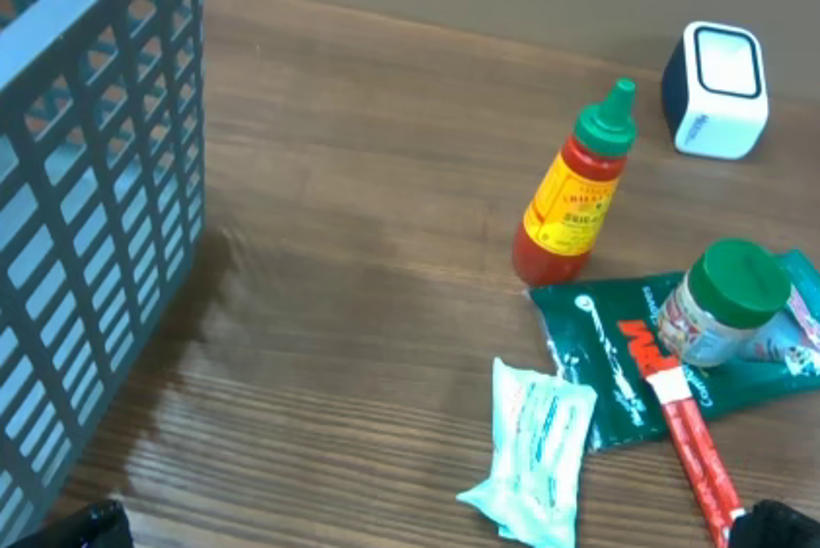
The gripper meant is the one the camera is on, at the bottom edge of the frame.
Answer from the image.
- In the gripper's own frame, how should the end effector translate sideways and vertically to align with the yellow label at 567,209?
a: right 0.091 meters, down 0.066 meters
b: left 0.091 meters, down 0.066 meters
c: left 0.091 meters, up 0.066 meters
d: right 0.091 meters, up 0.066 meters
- a
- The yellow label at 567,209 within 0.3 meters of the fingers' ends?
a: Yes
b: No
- b
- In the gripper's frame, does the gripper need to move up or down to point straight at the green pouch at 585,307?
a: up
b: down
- b
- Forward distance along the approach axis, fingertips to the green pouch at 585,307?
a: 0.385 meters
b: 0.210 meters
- a
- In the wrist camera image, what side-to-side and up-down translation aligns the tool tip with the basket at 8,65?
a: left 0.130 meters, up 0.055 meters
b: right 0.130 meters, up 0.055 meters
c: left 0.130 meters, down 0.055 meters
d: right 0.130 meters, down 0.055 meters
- a
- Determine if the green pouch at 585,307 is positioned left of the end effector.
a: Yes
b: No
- b
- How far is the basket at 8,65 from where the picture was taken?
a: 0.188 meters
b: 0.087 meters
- a
